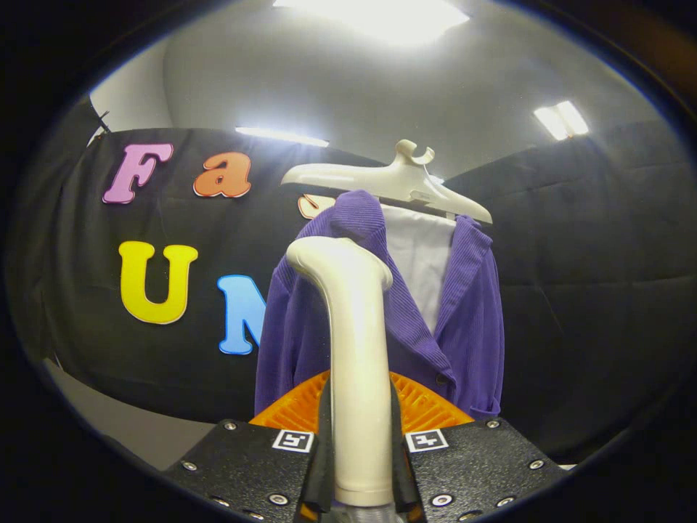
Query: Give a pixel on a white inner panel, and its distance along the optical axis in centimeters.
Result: (423, 261), 29.7 cm
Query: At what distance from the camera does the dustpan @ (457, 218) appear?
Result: I can't spot any dustpan.
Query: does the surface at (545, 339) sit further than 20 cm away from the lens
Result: yes
